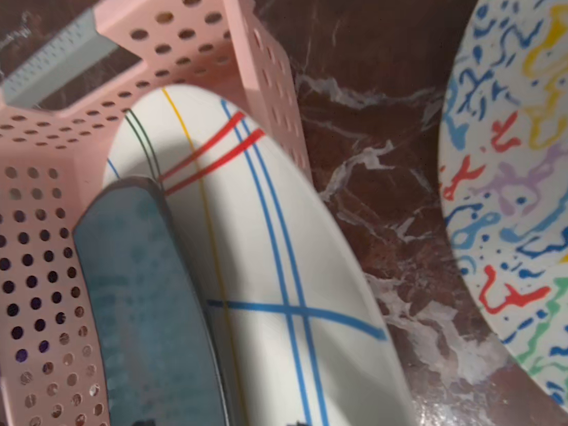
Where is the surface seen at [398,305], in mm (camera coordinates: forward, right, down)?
(185, 55, 44)

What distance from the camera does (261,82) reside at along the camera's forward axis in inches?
4.79

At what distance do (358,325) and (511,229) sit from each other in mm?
103

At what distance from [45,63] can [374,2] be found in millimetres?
162

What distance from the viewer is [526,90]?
0.162 m

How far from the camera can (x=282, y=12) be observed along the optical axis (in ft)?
0.651

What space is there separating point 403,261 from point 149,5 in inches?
6.15

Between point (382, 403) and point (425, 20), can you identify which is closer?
point (382, 403)

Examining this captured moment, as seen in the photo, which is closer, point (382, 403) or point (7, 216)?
point (382, 403)

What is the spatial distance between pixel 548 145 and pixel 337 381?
0.125m

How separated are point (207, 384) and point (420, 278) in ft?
0.368

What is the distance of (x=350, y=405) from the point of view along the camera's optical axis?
0.100 meters

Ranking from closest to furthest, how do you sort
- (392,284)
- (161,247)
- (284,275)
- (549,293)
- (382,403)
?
1. (382,403)
2. (284,275)
3. (161,247)
4. (549,293)
5. (392,284)

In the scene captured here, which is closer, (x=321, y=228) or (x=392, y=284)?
(x=321, y=228)

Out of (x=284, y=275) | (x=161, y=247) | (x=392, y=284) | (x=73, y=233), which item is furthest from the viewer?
(x=73, y=233)

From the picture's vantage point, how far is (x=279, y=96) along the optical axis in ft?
0.495

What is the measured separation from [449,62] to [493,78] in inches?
0.79

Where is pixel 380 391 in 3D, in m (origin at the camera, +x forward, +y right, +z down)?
(0.092, 0.024, 0.043)

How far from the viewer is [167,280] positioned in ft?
0.457

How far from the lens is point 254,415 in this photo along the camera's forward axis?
13.7cm

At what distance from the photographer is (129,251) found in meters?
0.165

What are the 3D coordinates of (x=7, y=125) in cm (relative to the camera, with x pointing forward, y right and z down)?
(18.9, -17.0, -5.1)

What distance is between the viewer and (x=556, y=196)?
0.160 meters
